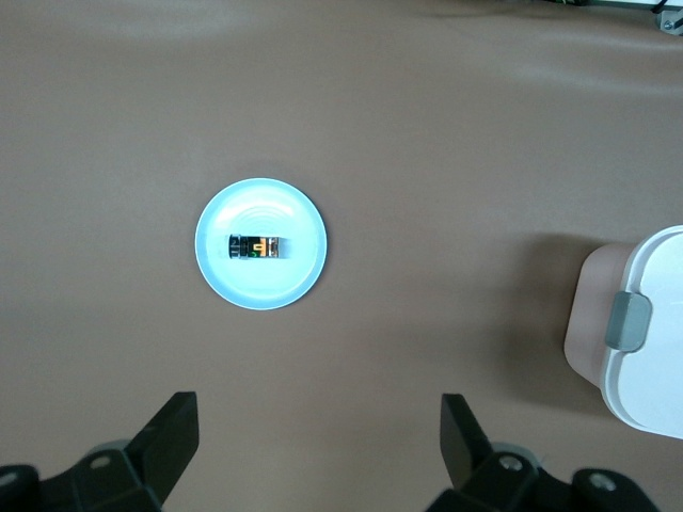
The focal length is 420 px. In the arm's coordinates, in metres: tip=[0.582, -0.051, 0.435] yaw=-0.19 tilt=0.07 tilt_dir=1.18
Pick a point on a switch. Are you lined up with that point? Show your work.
Switch: at (256, 246)
Spot straight below the gripper: (334, 296)
Gap right in the picture ≈ -0.105 m
Gap up in the picture ≈ 0.074 m
Picture right, in the arm's axes = (cos(yaw), sin(yaw)) = (cos(-0.19), sin(-0.19)) = (0.982, -0.189)
Picture up, in the arm's axes = (-sin(yaw), cos(yaw)) = (0.189, 0.982)
Move = gap right * picture right + gap up * picture up = -0.105 * (0.982, -0.189) + 0.074 * (0.189, 0.982) = (-0.089, 0.093) m
New position = tip + move = (0.582, -0.051) + (-0.089, 0.093) = (0.493, 0.042) m
Distance to move = sqrt((-0.089)^2 + 0.093^2) = 0.129 m
Lined up (within 0.02 m)? 0.129 >= 0.02, so no
